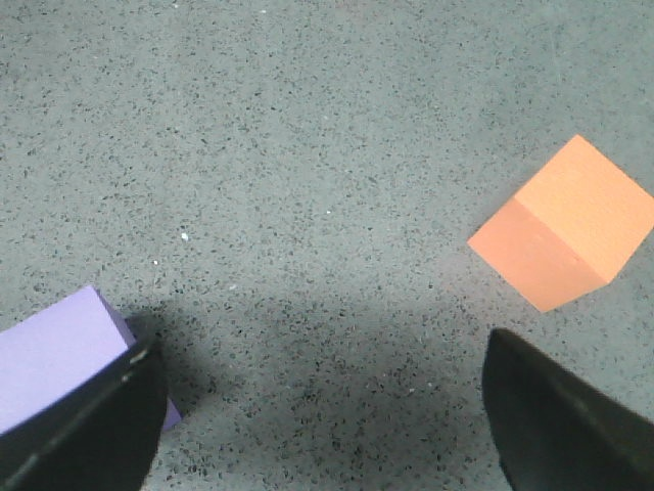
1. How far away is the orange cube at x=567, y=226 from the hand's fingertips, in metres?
My estimate: 0.179 metres.
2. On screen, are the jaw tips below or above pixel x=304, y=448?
In the picture, the jaw tips are above pixel x=304, y=448.
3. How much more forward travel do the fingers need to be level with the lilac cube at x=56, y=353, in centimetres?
Estimated 6.6 centimetres.
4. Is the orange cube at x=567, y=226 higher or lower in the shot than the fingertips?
The orange cube at x=567, y=226 is higher in the shot.
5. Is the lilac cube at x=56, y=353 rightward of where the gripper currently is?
Nope.
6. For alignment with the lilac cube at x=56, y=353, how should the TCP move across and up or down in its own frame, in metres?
Go 0.105 metres to the left and 0.040 metres down.
